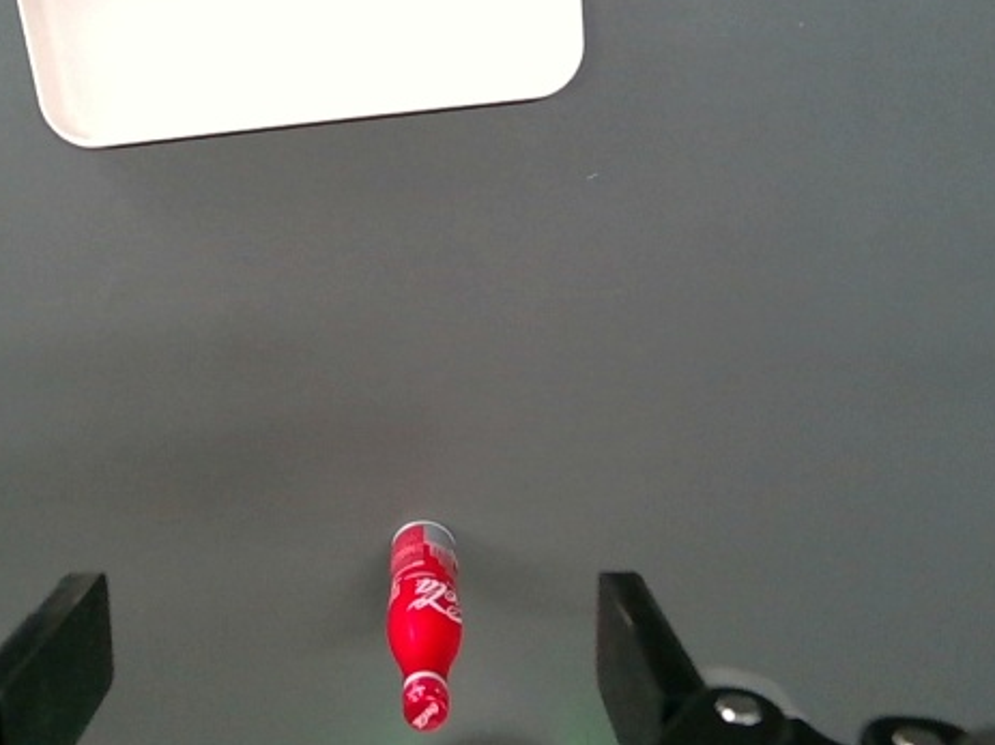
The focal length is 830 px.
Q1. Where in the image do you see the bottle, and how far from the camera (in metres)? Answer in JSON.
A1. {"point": [426, 623], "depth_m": 0.55}

